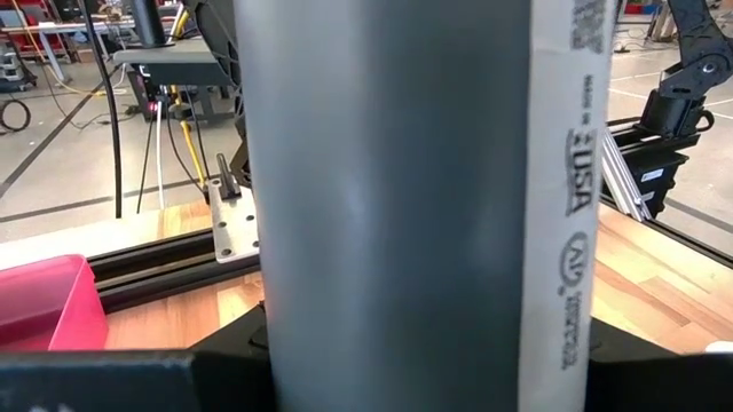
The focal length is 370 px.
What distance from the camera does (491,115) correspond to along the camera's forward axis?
4.4 cm

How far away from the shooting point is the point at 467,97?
0.043m

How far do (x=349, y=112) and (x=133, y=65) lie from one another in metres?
0.888

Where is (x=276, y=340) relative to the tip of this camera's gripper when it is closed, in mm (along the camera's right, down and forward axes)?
(-25, 1, -52)

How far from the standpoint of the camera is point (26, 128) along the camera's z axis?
335.8 centimetres

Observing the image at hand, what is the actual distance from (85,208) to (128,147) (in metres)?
1.049

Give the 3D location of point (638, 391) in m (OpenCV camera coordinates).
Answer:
(0.034, 0.023, 0.046)

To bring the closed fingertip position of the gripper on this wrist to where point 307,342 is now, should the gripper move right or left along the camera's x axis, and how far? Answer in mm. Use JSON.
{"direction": "left", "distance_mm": 19}

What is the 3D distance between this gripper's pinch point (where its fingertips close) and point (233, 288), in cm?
28.6

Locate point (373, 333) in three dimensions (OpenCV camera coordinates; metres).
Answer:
(0.001, 0.016, 0.049)

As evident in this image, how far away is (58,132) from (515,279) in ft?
14.067

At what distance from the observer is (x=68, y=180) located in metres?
2.467

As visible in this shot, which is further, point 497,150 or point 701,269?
point 701,269

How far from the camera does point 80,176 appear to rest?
2.495 m

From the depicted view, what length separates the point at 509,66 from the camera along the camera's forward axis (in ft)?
0.139

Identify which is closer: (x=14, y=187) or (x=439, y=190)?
(x=439, y=190)

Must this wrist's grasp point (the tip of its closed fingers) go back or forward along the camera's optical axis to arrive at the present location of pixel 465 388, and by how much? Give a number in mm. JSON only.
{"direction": "back", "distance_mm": 60}

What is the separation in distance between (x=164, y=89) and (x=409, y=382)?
0.949 m

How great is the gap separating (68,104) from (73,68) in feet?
4.934

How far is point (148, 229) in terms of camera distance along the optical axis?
17.53 inches

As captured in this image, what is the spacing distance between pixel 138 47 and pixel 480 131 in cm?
92.3

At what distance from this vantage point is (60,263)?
0.970 feet

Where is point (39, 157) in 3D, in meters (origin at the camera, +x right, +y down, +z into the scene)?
(-2.523, -0.398, 2.804)

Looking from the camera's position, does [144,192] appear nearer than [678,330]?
No

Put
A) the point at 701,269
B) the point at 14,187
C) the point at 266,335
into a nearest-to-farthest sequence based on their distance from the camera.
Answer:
1. the point at 266,335
2. the point at 701,269
3. the point at 14,187

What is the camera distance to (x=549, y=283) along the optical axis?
49mm

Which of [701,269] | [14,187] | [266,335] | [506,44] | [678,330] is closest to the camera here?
[506,44]
